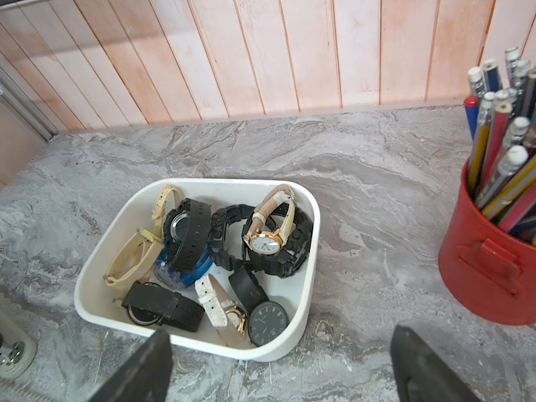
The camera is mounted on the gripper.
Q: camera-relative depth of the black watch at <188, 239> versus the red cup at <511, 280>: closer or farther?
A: farther
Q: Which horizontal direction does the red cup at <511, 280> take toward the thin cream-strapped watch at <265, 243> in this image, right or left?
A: left
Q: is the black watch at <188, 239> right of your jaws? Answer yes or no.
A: no
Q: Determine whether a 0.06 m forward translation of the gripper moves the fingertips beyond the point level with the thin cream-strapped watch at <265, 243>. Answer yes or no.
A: no
